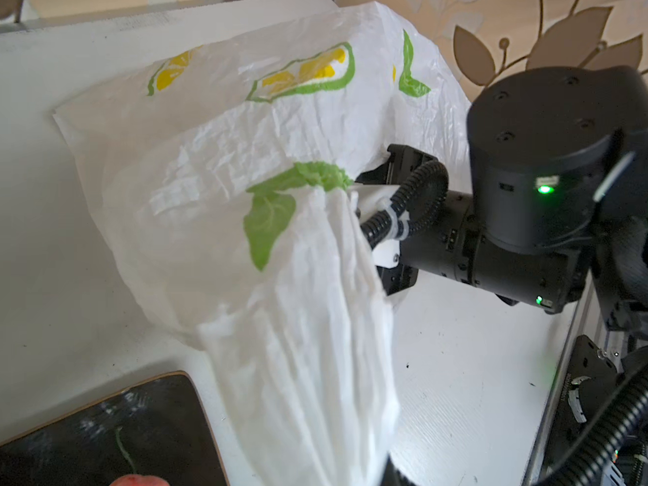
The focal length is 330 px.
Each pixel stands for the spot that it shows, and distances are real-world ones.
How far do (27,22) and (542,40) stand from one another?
0.694 metres

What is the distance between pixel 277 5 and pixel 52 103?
380 millimetres

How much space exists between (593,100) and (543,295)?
95mm

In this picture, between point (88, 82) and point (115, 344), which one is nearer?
point (115, 344)

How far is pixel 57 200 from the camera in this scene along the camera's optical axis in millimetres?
323

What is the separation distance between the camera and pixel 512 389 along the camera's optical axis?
15.07 inches

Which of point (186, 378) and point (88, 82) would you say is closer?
point (186, 378)

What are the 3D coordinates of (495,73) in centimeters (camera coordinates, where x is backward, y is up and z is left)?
(-56.4, 28.5, -31.1)

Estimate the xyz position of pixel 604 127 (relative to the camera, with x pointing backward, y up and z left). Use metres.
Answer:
(-0.110, 0.040, -0.103)

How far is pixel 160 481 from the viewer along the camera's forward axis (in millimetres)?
230

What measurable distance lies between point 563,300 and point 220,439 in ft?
0.879

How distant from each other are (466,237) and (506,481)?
29.7 centimetres

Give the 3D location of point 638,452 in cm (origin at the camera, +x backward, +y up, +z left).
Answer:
(-39.0, -25.5, -41.1)

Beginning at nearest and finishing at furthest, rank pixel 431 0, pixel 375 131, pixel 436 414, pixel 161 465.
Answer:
pixel 375 131 < pixel 161 465 < pixel 436 414 < pixel 431 0

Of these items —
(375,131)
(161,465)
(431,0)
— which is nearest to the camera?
(375,131)

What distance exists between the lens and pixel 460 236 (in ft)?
0.634

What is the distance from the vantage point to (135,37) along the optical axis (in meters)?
0.437

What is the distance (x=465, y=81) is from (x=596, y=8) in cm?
21.2

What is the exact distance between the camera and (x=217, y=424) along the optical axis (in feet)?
0.929

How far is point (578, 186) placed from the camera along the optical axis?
0.379ft

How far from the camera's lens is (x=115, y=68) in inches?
16.03

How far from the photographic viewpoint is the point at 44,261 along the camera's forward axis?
0.980 ft

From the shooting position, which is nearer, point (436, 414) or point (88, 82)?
point (436, 414)
